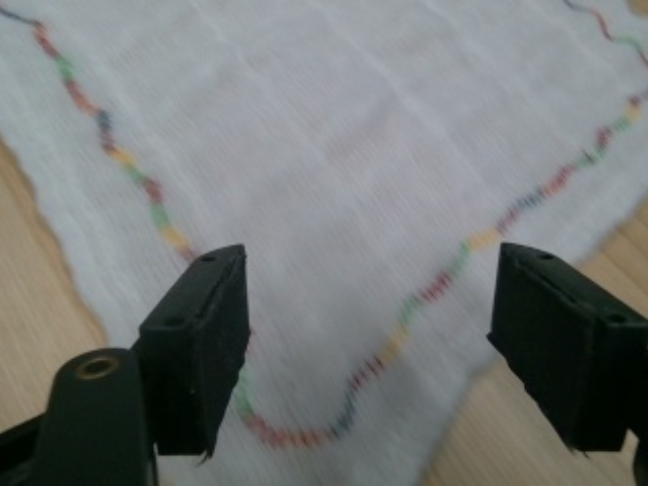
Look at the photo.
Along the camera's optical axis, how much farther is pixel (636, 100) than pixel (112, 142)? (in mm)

40 millimeters.

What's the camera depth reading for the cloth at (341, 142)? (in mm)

163 millimeters.

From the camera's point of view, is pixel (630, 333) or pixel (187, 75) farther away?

Pixel (187, 75).

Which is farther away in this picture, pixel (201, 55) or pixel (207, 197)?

Pixel (201, 55).

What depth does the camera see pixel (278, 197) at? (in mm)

150 millimeters.

